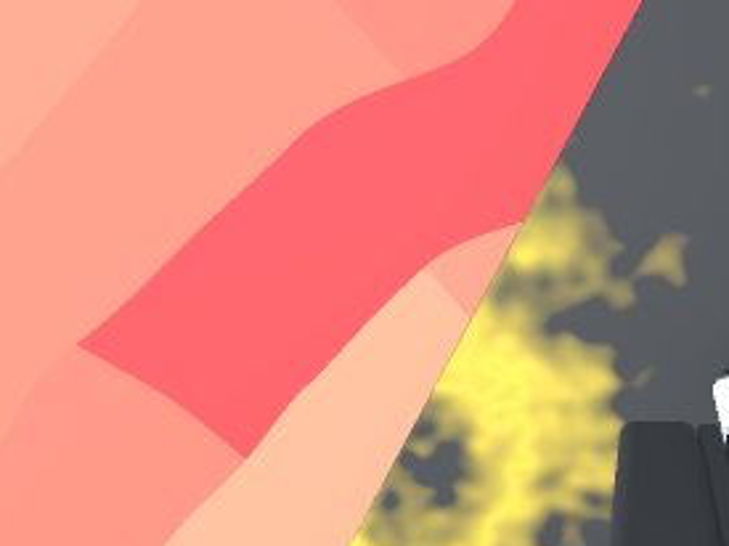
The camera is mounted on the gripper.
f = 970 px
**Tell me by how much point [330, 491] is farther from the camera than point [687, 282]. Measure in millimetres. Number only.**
43

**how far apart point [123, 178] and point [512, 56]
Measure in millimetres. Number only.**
77

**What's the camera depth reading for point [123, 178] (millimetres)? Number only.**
191

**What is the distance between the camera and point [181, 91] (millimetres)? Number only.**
180

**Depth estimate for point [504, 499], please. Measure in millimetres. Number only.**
203

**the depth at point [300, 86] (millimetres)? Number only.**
174

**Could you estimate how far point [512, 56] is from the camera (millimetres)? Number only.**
163

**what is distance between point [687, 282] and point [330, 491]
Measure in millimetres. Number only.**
91

